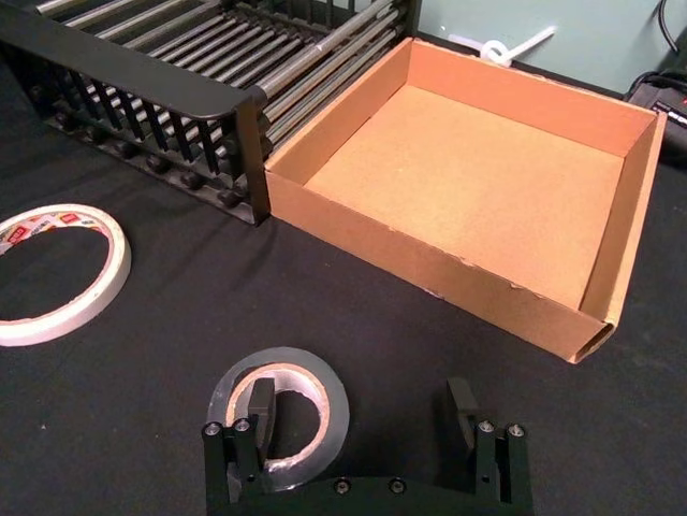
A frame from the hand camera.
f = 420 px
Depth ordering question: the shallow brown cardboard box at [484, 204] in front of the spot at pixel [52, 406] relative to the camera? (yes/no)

No.

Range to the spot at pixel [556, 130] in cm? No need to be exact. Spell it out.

Thirty-four centimetres.

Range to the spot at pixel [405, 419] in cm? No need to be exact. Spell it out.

Twenty centimetres.

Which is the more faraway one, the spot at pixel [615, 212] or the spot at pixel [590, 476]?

The spot at pixel [615, 212].

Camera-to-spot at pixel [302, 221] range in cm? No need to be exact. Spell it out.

Twenty-six centimetres.

